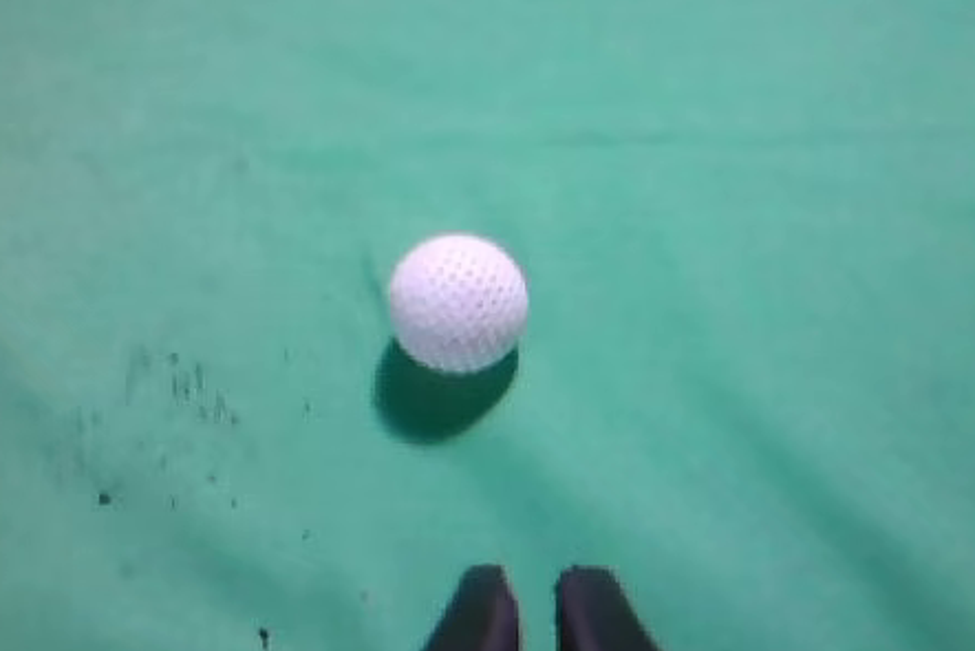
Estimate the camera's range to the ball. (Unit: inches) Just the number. 11.5
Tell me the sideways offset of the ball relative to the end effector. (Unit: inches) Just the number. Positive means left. +0.6
